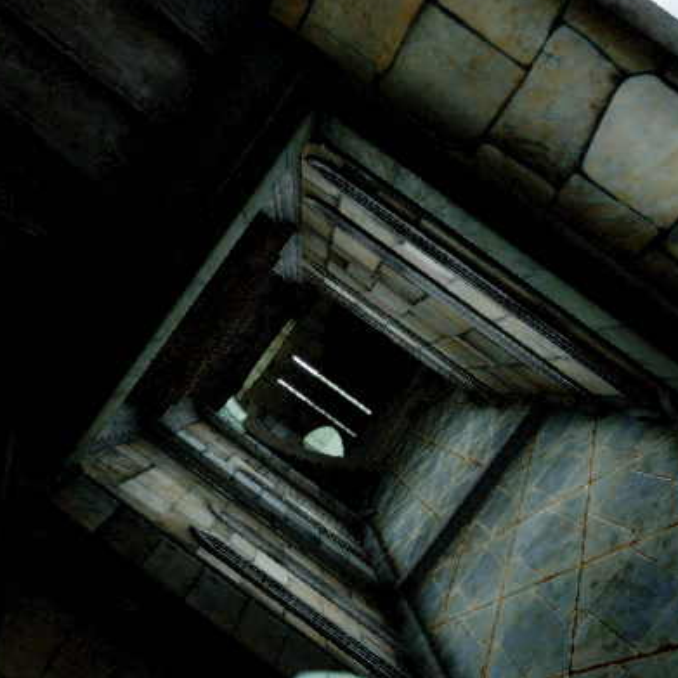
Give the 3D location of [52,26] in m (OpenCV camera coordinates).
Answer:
(-1.07, -1.15, 2.11)

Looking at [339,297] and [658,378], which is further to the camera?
[339,297]

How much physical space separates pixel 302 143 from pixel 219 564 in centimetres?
330

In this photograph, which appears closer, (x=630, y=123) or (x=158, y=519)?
(x=630, y=123)

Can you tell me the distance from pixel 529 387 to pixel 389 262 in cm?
249

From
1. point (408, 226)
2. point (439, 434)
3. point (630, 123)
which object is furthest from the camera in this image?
point (439, 434)

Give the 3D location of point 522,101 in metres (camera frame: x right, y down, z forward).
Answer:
(1.03, -1.33, 3.50)

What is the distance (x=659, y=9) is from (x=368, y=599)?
19.4 feet

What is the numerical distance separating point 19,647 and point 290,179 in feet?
15.0

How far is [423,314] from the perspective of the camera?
7.19 meters

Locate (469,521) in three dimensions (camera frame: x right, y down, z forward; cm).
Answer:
(157, 227, 681)

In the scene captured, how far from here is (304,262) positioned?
908 centimetres

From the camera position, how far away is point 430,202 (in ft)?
13.0

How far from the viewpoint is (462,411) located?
1035 cm

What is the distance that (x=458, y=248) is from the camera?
185 inches

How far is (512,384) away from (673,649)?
439 centimetres

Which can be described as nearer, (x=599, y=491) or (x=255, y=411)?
(x=599, y=491)

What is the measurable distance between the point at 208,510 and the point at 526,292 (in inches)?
142

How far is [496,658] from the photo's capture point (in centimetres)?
448

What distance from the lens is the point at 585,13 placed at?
10.8ft

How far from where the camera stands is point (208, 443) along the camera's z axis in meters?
8.58

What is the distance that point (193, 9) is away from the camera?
2893 millimetres

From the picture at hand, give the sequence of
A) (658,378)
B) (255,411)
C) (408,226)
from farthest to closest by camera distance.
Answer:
(255,411)
(408,226)
(658,378)
